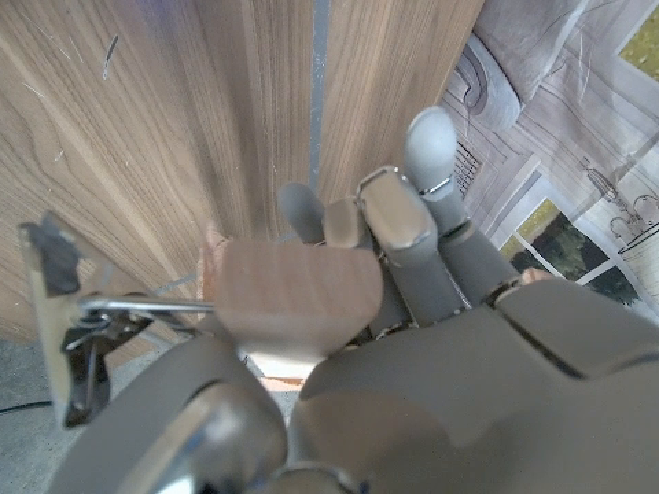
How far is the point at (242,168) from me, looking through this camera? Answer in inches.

Approximately 17.2 inches.

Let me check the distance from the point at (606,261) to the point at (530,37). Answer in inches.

Approximately 12.3 inches.

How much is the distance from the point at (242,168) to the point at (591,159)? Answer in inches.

roughly 18.6 inches

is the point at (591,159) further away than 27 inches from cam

no

